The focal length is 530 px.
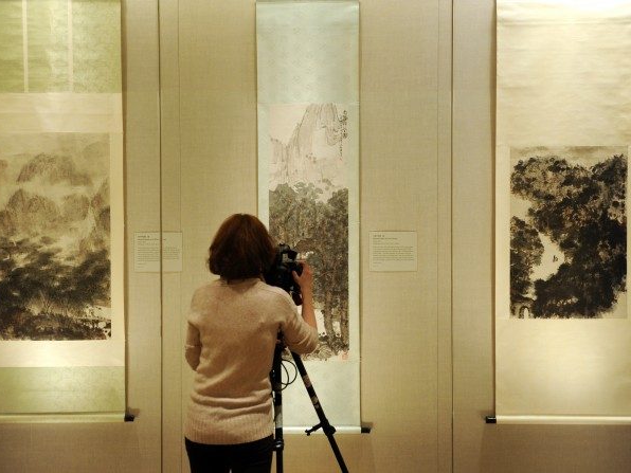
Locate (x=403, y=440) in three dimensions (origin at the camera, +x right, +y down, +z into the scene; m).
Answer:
(0.48, 1.11, 2.90)

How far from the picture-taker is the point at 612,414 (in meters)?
2.87

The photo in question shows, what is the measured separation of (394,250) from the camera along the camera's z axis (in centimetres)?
288

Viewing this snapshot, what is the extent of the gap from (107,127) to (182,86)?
47 centimetres

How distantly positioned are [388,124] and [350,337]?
3.83ft

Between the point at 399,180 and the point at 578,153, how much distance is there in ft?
3.16

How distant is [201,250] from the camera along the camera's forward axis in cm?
290

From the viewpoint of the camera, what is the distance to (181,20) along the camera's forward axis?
2.89 metres

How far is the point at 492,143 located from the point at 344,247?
0.98m

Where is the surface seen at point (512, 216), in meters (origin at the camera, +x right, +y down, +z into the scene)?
(1.06, -0.11, 2.87)

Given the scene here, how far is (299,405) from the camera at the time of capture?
2.88 m

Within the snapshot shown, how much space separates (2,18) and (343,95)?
1912 millimetres

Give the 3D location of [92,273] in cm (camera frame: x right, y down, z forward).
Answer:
(-123, 20, 291)

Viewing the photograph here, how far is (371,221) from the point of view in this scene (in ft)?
9.45

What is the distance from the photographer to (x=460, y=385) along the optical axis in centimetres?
290

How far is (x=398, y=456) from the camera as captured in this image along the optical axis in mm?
2898

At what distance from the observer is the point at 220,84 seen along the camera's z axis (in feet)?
9.48

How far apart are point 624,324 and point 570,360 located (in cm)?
34
